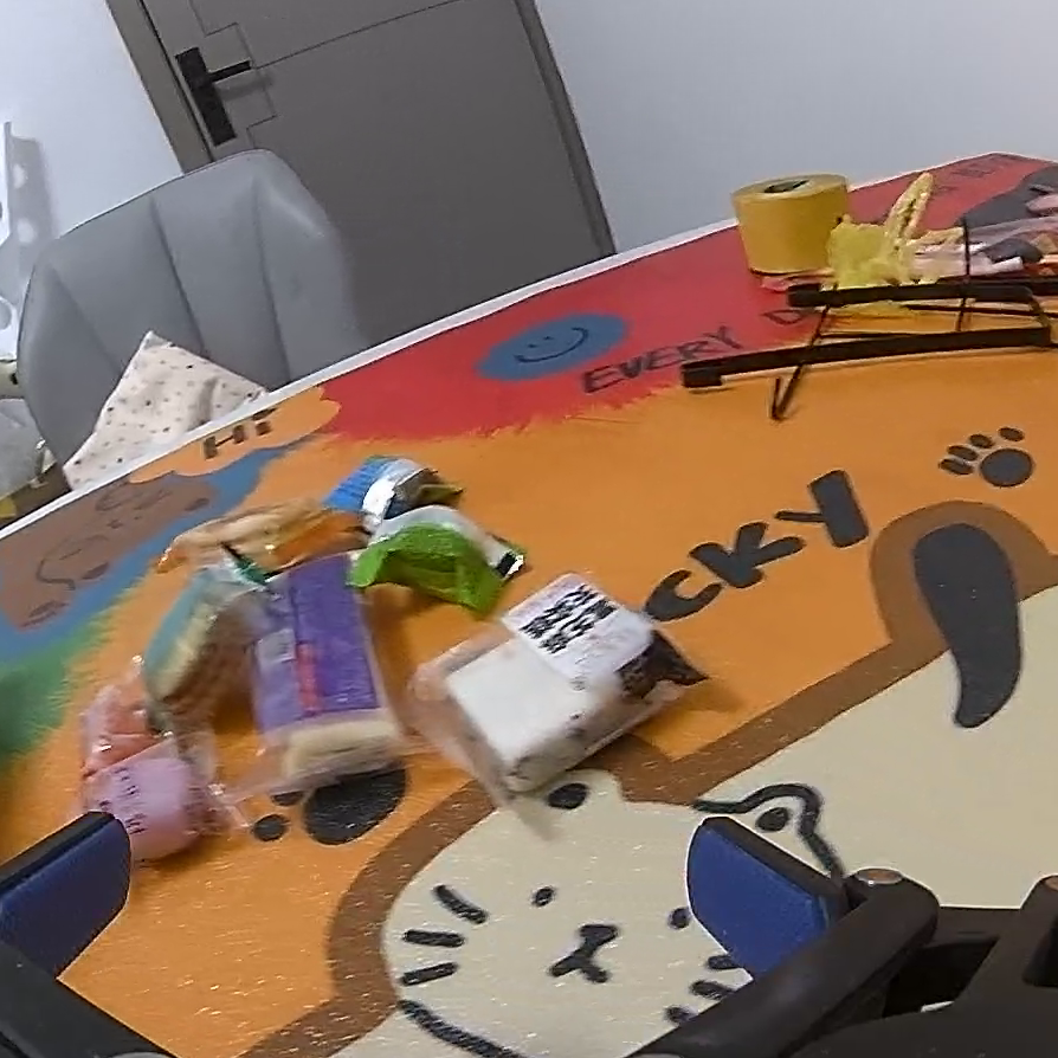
If the white cake packet @ <543, 689> and the purple-wrapped bar were swept rightward together in the camera's view, which of the white cake packet @ <543, 689> or the purple-wrapped bar would be at the back, liable to be bumped from behind? -> The purple-wrapped bar
If the white cake packet @ <543, 689> should be pushed away from the purple-wrapped bar, do the fingers go on its left or right side in the camera image? -> Left
